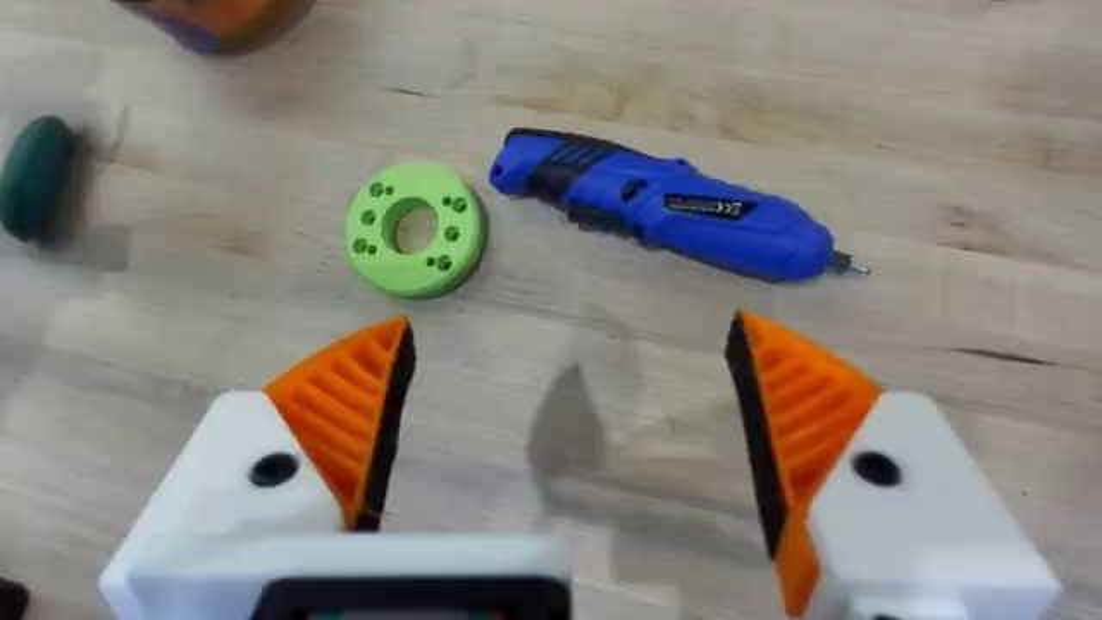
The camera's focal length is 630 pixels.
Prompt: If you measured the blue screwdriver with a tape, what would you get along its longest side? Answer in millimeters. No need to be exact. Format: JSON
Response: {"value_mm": 218}

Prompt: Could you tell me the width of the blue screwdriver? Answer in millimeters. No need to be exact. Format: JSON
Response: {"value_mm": 49}

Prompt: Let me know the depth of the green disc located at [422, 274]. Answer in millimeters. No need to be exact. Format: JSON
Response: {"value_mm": 392}

